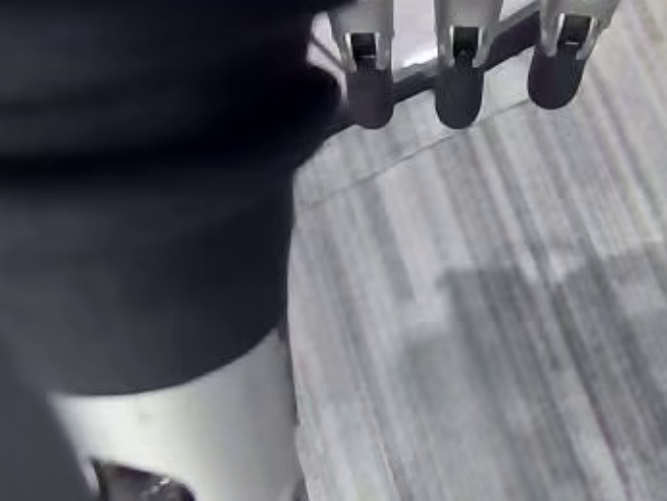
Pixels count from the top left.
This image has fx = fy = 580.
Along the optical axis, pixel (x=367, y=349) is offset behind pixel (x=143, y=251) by 65.6 cm.
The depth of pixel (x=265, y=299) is 6.6 cm.
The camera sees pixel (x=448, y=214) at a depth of 68.6 cm.
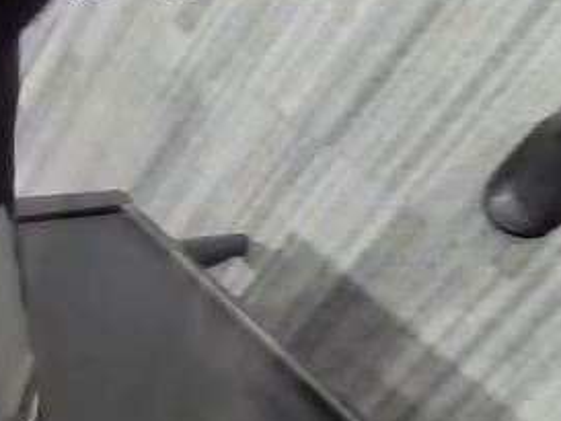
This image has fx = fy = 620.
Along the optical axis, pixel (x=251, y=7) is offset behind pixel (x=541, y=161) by 9.1 cm.
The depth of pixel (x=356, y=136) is 66.8 cm.
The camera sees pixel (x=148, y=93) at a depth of 74.5 cm.
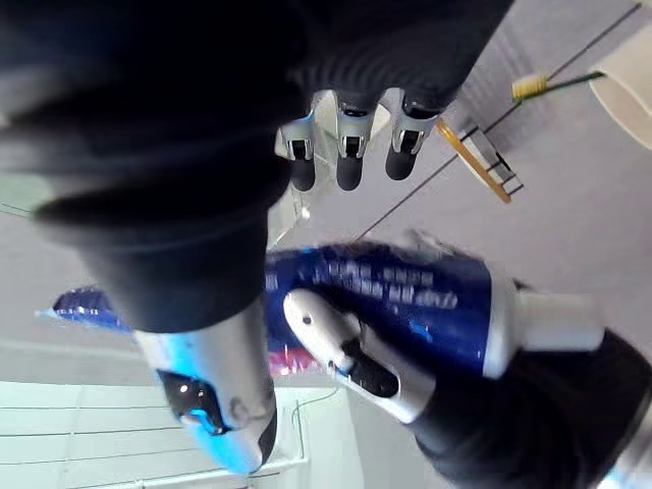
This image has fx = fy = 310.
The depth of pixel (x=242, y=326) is 6.5 cm.
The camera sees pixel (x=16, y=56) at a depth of 3.6 cm.
